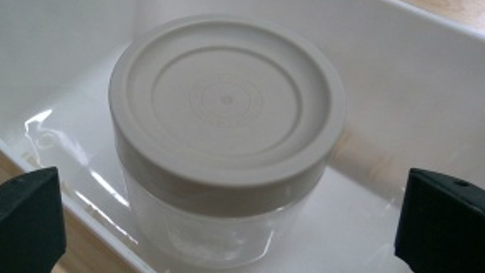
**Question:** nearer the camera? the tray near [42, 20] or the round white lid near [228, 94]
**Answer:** the round white lid

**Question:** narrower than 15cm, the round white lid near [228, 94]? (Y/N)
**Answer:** Y

